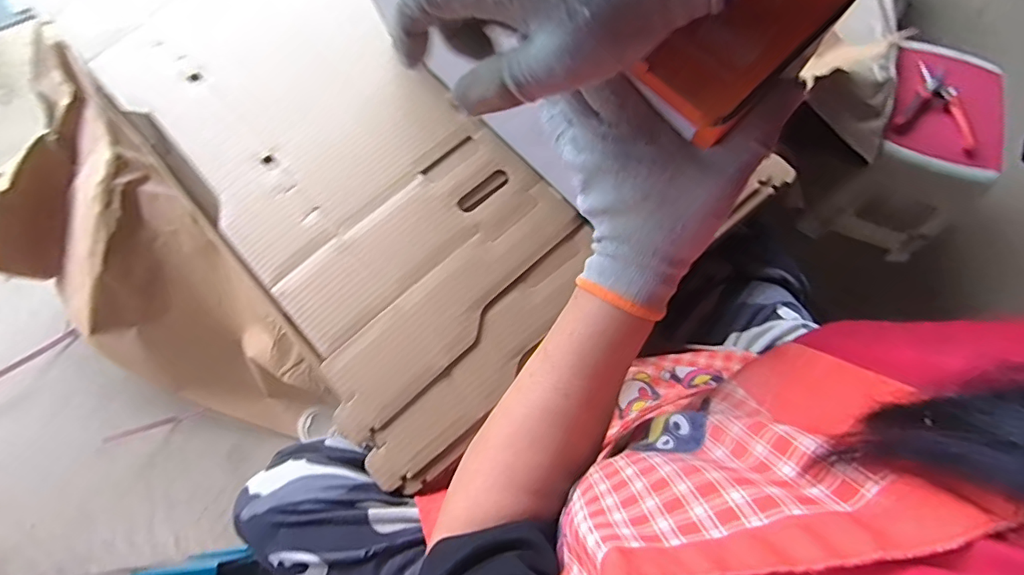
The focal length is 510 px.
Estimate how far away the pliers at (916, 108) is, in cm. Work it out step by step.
Edge pixels: (894, 119), (974, 153)
Physical size across the line of sight ≈ 15.2 cm
Size in pixels = √((974 − 894)² + (153 − 119)²) = 87 px
Depth = focal length × physical size / size in pixels = 510 × 15.2 / 87 = 89.1 cm
